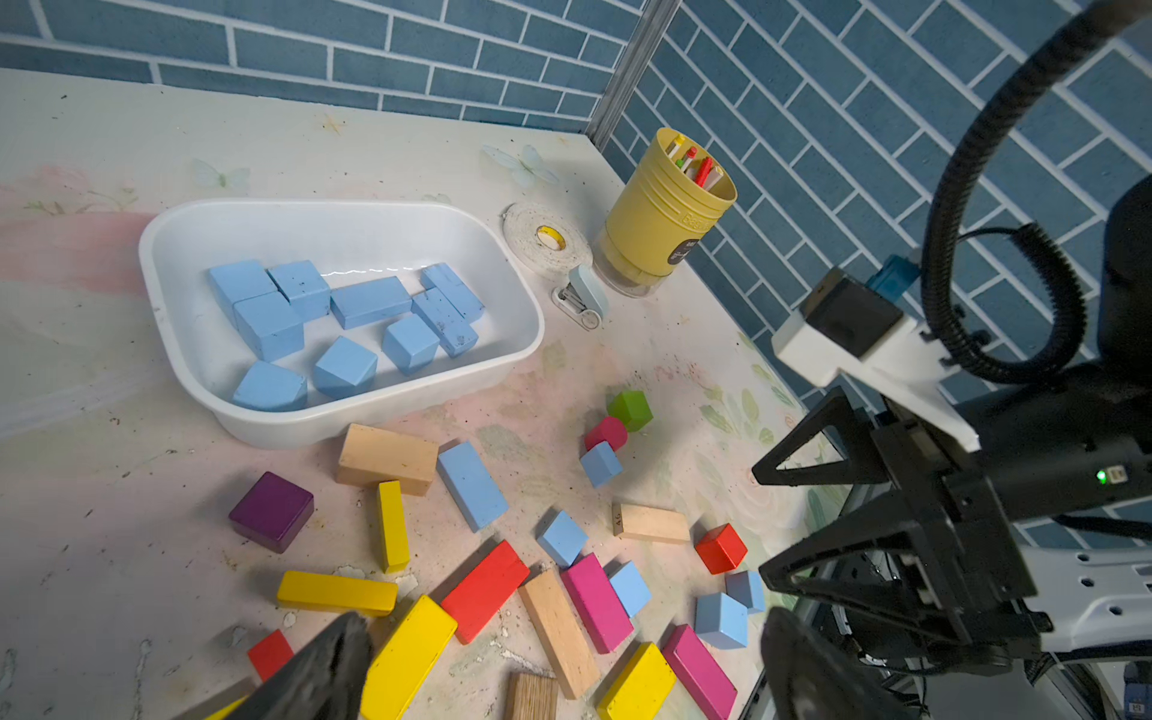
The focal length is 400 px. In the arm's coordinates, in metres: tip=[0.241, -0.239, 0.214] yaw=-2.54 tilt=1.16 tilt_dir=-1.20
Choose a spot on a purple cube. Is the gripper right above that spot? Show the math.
Purple cube: pixel (270, 516)
Spot straight below the gripper: (415, 665)
Gap right in the picture ~ -0.092 m
Gap up in the picture ~ 0.063 m
Picture right, in the arm's axes = (cos(yaw), sin(yaw)) = (cos(-2.54), sin(-2.54)) = (-0.824, -0.566)
Picture up, in the arm's axes = (-sin(yaw), cos(yaw)) = (0.566, -0.824)
Move = gap right * picture right + gap up * picture up = -0.092 * (-0.824, -0.566) + 0.063 * (0.566, -0.824) = (0.111, 0.000) m
Target = tip + move = (0.241, -0.239) + (0.111, 0.000) = (0.352, -0.239) m
Length of the move = sqrt(0.111**2 + 0.000**2) = 0.111 m
Lined up (within 0.02 m)? 0.111 >= 0.02, so no
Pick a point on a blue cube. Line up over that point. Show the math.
Blue cube: pixel (270, 326)
Spot straight below the gripper: (415, 665)
Gap right in the picture ~ -0.134 m
Gap up in the picture ~ 0.177 m
Picture right, in the arm's axes = (cos(yaw), sin(yaw)) = (cos(-2.54), sin(-2.54)) = (-0.824, -0.566)
Picture up, in the arm's axes = (-sin(yaw), cos(yaw)) = (0.566, -0.824)
Move = gap right * picture right + gap up * picture up = -0.134 * (-0.824, -0.566) + 0.177 * (0.566, -0.824) = (0.211, -0.070) m
Target = tip + move = (0.241, -0.239) + (0.211, -0.070) = (0.452, -0.309) m
Length of the move = sqrt(0.211**2 + (-0.070)**2) = 0.222 m
Already lined up (within 0.02 m)? 0.222 >= 0.02, so no
